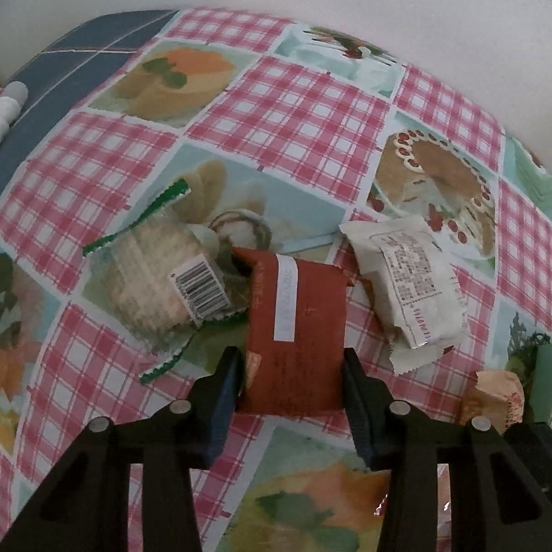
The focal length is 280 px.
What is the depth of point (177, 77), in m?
0.183
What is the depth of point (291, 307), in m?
0.110
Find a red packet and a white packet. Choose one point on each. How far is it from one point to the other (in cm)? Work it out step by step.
Red packet: at (295, 342), depth ≈ 10.7 cm
White packet: at (417, 297), depth ≈ 13.3 cm
Difference across the image ≈ 6.5 cm
Depth difference = 13.3 - 10.7 = 2.6 cm
Distance = √(difference across the image² + depth difference²) = √(6.5² + 2.6²) = 7.0 cm
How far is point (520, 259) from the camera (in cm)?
18.1
